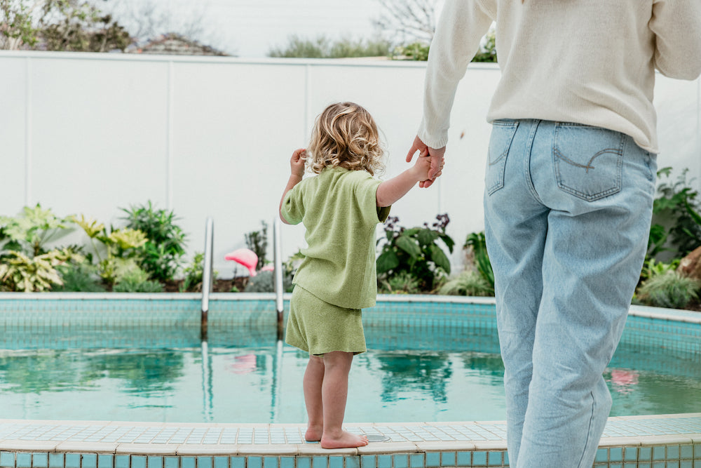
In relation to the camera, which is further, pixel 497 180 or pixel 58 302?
pixel 58 302

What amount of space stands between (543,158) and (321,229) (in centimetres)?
94

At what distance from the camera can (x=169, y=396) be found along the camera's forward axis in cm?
304

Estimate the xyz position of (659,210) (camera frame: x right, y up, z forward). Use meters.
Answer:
(3.38, 0.26, 7.20)

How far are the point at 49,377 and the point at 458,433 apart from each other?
237 centimetres

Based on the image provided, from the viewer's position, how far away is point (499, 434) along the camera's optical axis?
2010 mm

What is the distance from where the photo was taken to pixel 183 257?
7.39 metres

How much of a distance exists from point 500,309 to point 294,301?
0.84m

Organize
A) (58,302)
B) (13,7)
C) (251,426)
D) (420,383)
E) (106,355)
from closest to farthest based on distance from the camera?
(251,426), (420,383), (106,355), (58,302), (13,7)

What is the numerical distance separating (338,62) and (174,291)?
3236 millimetres

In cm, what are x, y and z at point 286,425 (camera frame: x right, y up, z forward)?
(-21, -63, 215)

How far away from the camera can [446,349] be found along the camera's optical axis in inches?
179

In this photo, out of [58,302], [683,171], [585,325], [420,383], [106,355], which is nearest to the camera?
[585,325]

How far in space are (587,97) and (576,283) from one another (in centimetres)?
32

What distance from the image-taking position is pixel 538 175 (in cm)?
117

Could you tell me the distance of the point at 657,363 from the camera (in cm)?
405

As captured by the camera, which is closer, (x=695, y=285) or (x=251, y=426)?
(x=251, y=426)

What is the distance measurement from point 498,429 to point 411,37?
10559 millimetres

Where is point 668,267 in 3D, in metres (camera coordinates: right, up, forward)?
(3.06, -0.32, 6.33)

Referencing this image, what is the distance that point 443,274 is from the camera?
7.05 m

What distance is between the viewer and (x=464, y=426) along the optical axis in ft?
6.90

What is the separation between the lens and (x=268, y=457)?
1839 mm

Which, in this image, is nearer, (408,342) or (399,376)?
(399,376)
